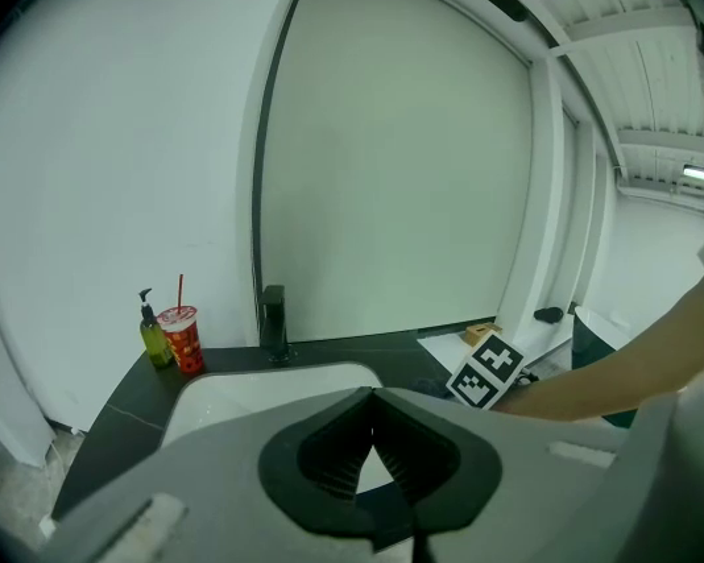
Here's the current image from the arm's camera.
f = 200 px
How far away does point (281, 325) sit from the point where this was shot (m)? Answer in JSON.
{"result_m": 0.409}
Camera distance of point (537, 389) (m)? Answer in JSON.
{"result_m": 0.157}
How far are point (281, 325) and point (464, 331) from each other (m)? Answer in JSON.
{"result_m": 1.195}
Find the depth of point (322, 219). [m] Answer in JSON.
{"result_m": 0.724}
